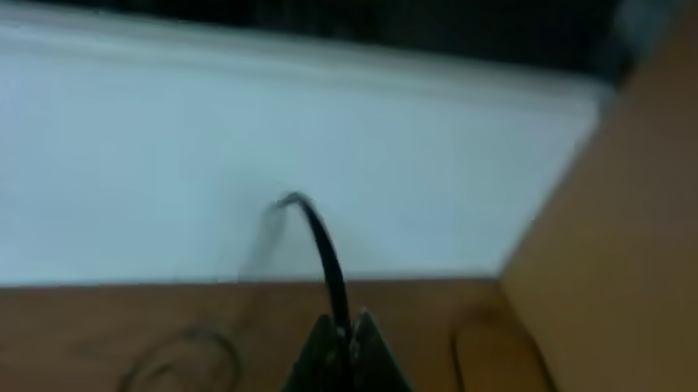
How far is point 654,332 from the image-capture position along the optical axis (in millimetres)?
516

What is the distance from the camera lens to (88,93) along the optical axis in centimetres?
39.9

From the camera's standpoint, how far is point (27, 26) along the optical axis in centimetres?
36.2

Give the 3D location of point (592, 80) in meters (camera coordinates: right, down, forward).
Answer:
(0.341, -0.161, 0.576)

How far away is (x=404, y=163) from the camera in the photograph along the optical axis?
1.830 ft

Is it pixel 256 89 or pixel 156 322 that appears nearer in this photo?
pixel 256 89

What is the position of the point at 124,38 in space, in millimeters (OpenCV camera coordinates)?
(-223, -156, 389)

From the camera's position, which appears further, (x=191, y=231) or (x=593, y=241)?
(x=593, y=241)

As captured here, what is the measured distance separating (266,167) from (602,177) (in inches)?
18.78

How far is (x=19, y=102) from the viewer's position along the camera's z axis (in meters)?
0.389

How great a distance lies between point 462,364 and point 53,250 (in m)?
0.616

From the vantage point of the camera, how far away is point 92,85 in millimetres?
396

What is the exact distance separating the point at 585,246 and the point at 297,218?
431 mm

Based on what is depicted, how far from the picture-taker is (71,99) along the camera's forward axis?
39.9 centimetres

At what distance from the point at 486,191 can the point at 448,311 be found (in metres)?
0.225

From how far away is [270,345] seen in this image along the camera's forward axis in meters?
0.575

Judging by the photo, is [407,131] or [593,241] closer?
[407,131]

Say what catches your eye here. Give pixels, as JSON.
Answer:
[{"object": "black cable", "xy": [326, 255]}]
